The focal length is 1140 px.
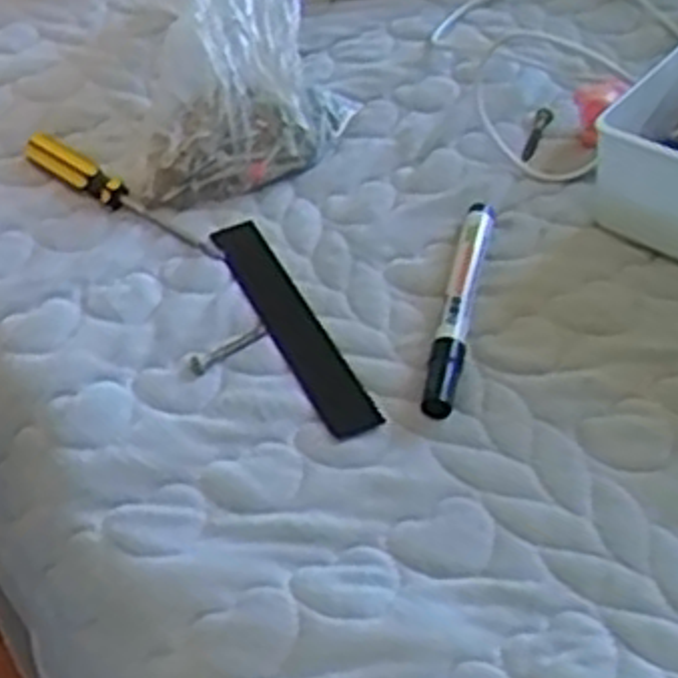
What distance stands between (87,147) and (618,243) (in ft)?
0.96

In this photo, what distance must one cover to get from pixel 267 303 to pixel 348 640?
0.19 meters

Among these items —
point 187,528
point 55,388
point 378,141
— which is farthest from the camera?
point 378,141

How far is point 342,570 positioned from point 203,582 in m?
0.05

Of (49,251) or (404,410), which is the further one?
(49,251)

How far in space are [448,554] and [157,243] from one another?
23.1cm

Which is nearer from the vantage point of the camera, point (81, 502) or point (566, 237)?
point (81, 502)

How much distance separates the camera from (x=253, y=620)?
42.3 centimetres

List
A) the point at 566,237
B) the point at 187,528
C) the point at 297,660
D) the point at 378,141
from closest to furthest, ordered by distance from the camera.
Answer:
1. the point at 297,660
2. the point at 187,528
3. the point at 566,237
4. the point at 378,141

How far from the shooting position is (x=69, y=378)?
0.51 metres

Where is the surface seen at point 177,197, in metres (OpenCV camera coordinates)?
(-0.085, -0.075, 0.600)

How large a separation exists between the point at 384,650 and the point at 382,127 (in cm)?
32.5

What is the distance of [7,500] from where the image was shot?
494 mm

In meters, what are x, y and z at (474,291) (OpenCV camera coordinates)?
(0.064, -0.022, 0.541)

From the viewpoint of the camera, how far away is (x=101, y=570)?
0.45 metres

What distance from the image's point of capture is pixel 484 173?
0.61m

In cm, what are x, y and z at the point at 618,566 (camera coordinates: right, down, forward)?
(10.5, 8.6, 43.9)

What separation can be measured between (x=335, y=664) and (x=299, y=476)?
3.49 inches

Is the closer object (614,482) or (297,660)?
(297,660)

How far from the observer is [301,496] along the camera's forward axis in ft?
1.53

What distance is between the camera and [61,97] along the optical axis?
67.1 cm

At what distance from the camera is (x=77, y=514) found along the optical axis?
46.4cm

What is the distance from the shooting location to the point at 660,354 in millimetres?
515
